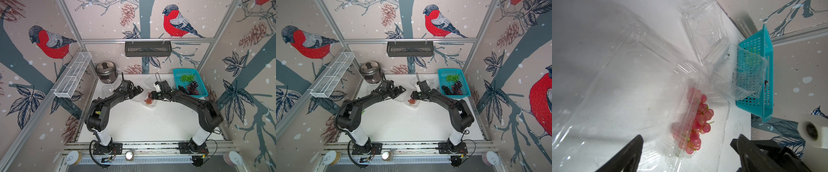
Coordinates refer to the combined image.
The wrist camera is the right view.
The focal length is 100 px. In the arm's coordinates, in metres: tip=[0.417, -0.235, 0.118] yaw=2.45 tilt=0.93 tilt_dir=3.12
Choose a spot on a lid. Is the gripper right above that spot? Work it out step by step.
Lid: at (619, 89)
Going straight down, the gripper lands at: (647, 118)
Error right in the image ≈ -0.040 m
Error up in the image ≈ 0.046 m
Image right, in the arm's axes = (cos(yaw), sin(yaw)) = (cos(2.45), sin(2.45)) = (-0.770, 0.638)
Image up, in the arm's axes = (-sin(yaw), cos(yaw)) = (-0.638, -0.770)
Move = error right × image right + error up × image up = -0.040 × (-0.770, 0.638) + 0.046 × (-0.638, -0.770) = (0.001, -0.061) m
Target = tip + move = (0.417, -0.235) + (0.001, -0.061) = (0.418, -0.296) m
Length of the move = √(0.001² + (-0.061)²) = 0.061 m
Lined up (within 0.02 m)? 0.061 ≥ 0.02, so no
